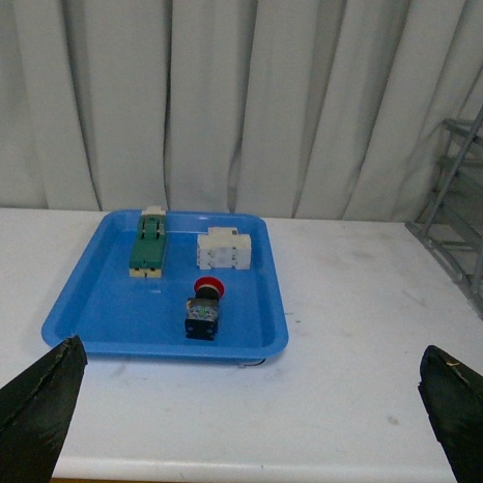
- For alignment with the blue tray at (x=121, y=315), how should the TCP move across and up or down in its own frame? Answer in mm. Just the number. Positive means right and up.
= [-113, -246]
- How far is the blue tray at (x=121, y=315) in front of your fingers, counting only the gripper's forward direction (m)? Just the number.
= 0.322
